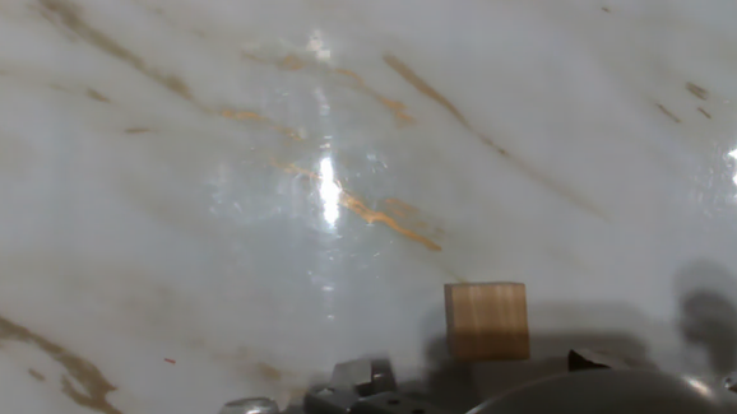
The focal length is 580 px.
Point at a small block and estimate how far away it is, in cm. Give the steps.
Location: (485, 306)
Opposite edges: (485, 282), (488, 359)
Span in pixels = √((488 - 485)² + (359 - 282)²) = 77 px
Physical span ≈ 3.0 cm
Depth = focal length · physical span / span in pixels = 580 · 3.0 / 77 = 22.6 cm
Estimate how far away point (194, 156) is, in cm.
26.6
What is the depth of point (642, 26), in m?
0.268
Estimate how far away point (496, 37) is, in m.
0.268
